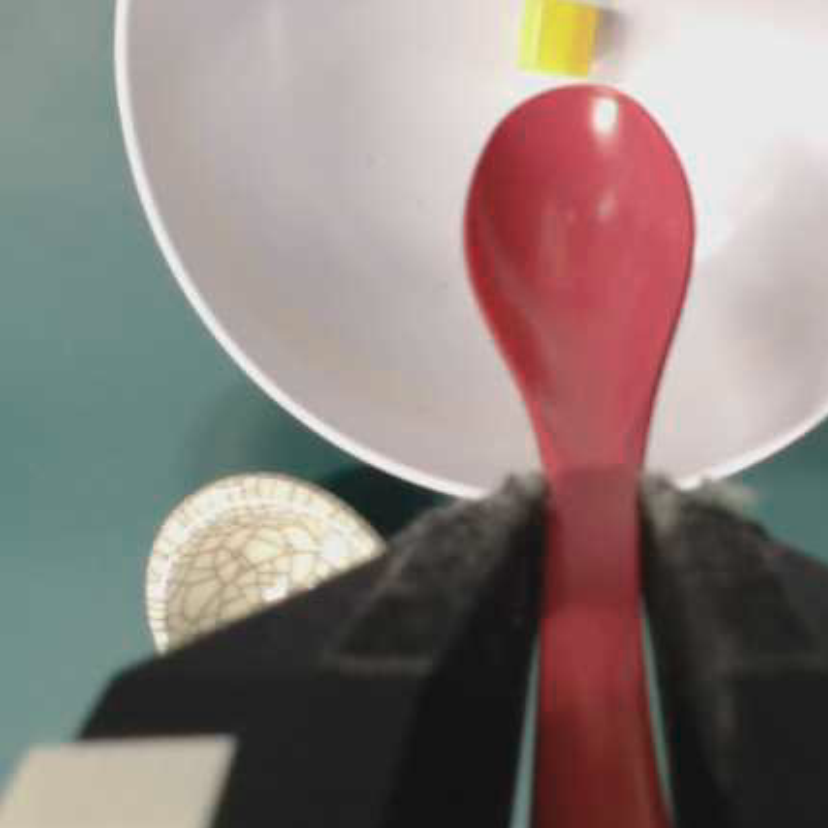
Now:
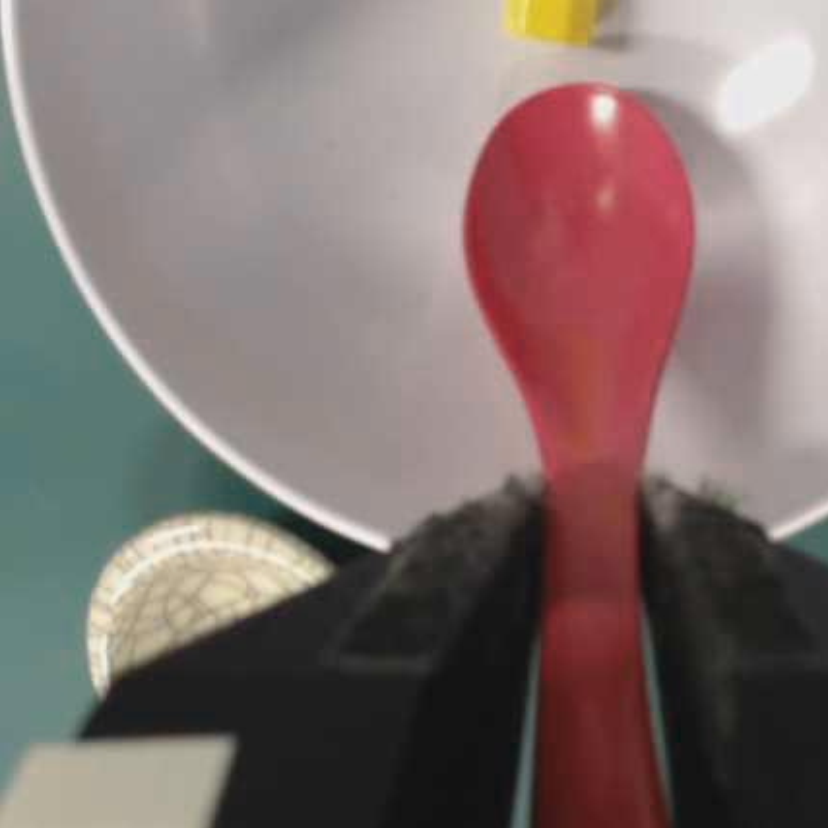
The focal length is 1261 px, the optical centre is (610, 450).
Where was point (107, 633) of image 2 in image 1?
[165, 580]
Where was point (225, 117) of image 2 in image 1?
[283, 134]
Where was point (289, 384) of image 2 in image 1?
[334, 357]
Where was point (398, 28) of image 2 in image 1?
[426, 60]
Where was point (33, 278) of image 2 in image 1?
[106, 272]
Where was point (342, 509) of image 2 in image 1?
[378, 458]
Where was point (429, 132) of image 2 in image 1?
[451, 148]
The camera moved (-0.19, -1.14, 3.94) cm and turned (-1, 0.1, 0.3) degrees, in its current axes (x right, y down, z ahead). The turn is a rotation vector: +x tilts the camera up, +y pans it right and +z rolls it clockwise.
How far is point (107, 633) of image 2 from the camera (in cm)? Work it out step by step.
Same point in image 1: (165, 580)
Lens distortion: small
Without the rotation = (165, 580) rotated by (1, -0.1, -0.3) degrees = (164, 560)
Shift in y = 560 - 633 = -73 px
Pixels from centre = 560 - 450 = 110 px
Depth = (focal length * move down - pixels from centre * move ahead) / shift = (1261 * (-1.14) - 110 * 3.94) / (-73) = (-1437.54 - 433.4) / (-73) = -1870.94 / (-73) = 25.6 cm
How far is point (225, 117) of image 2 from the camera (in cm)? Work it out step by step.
Same point in image 1: (283, 134)
Lens distortion: small
Without the rotation = (283, 134) rotated by (1, -0.1, -0.3) degrees = (277, 112)
Shift in x = 277 - 225 = 52 px
Pixels from centre = 277 - 610 = -333 px
Depth = (focal length * move right - pixels from centre * move ahead) / shift = (1261 * (-0.19) - (-333) * 3.94) / 52 = (-239.59 - (-1312.02)) / 52 = 1072.43 / 52 = 20.6 cm
